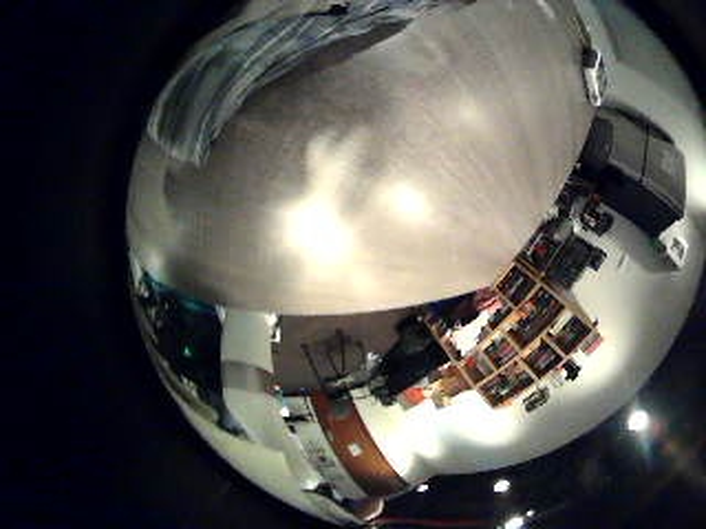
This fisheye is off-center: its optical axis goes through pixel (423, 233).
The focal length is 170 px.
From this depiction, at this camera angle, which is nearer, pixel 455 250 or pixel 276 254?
pixel 276 254

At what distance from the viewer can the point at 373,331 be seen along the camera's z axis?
1.79m

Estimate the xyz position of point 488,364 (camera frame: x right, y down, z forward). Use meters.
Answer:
(0.858, 1.737, 1.720)

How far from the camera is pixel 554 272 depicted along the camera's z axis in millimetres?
1503

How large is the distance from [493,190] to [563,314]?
1831 mm

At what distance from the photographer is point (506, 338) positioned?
1.54 metres

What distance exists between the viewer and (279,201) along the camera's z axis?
0.10 meters

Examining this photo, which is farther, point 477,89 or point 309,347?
point 309,347

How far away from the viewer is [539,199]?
343mm

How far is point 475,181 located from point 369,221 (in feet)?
0.45

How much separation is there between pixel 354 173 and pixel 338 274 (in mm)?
109

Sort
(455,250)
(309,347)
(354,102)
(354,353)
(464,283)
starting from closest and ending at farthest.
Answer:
(354,102) < (455,250) < (464,283) < (309,347) < (354,353)

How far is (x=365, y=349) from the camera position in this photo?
1933 mm

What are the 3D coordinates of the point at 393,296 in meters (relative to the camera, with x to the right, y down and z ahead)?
(-0.045, 0.096, 0.239)

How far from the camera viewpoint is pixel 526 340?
152.1 centimetres

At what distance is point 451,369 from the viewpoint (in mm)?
1790

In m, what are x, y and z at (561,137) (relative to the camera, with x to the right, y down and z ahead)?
(0.309, -0.214, 0.266)

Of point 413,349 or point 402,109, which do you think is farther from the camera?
point 413,349

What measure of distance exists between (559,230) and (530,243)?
0.47m

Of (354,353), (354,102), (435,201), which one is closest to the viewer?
(354,102)

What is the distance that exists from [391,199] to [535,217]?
399 mm

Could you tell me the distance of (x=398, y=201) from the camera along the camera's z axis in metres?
0.16

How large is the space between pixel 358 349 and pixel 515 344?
1.95 metres
